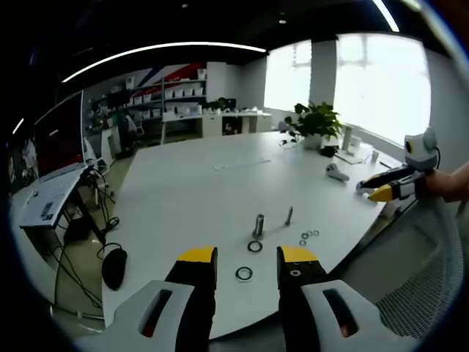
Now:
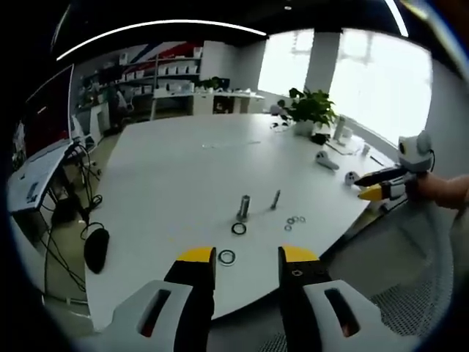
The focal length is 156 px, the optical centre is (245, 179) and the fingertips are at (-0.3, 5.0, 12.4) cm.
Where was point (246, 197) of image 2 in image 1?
[260, 216]
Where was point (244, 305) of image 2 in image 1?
[260, 318]
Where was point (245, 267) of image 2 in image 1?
[262, 282]
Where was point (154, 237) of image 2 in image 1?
[172, 256]
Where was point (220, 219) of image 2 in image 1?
[236, 238]
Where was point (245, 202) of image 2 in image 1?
[260, 220]
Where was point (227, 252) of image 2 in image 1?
[245, 269]
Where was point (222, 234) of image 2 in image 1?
[238, 252]
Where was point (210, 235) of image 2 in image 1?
[226, 253]
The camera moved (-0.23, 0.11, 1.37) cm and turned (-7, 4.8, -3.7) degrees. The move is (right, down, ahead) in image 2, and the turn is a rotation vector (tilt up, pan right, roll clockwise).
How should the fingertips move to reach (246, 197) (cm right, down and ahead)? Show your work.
Same point in image 1: (260, 216)
Lens distortion: small
Corrected for the turn = (260, 216) rotated by (7, -4.8, 3.7) degrees = (245, 197)
Parallax in x = 245 − 246 = -1 px, too small to triangulate
Depth ≈ 33.4 cm
Right of the camera = (x − centre x) × depth / focal length = (246 − 245) × 33.4 / 156 = 0.2 cm
Down from the camera = (y − centre y) × depth / focal length = (197 − 179) × 33.4 / 156 = 3.9 cm
Offset = (right, down, depth) − fingertips = (0.2, 3.9, 33.4) − (-0.3, 5.0, 12.4) = (0.5, -1.1, 21.0) cm
Is that point where the fingertips would close? no
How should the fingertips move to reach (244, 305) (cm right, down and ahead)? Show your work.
Same point in image 1: (260, 318)
Lens distortion: too large to triangulate
Depth ≈ 20.3 cm
Right of the camera ≈ -0.2 cm
Down from the camera ≈ 21.8 cm
Offset = (right, down, depth) − fingertips = (-0.2, 21.8, 20.3) − (-0.3, 5.0, 12.4) = (0.1, 16.8, 7.9) cm
Is that point where the fingertips would close? no
